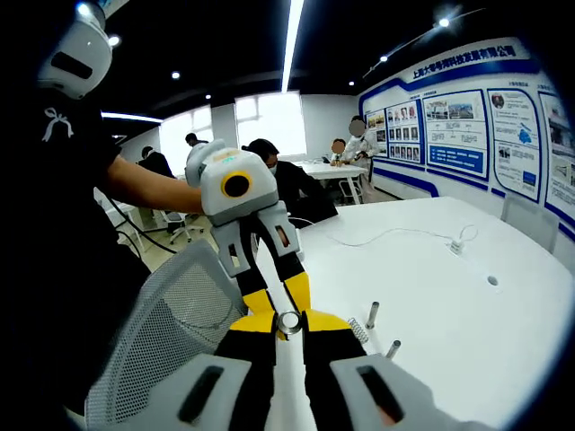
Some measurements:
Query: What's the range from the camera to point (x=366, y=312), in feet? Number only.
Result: 1.0
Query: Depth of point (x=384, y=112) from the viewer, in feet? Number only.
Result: 10.1
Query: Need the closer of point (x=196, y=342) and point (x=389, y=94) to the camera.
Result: point (x=196, y=342)
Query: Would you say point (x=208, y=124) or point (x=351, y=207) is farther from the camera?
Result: point (x=208, y=124)
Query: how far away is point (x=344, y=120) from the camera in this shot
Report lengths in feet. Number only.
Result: 13.9
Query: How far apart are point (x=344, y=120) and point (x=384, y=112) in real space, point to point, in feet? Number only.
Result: 4.3
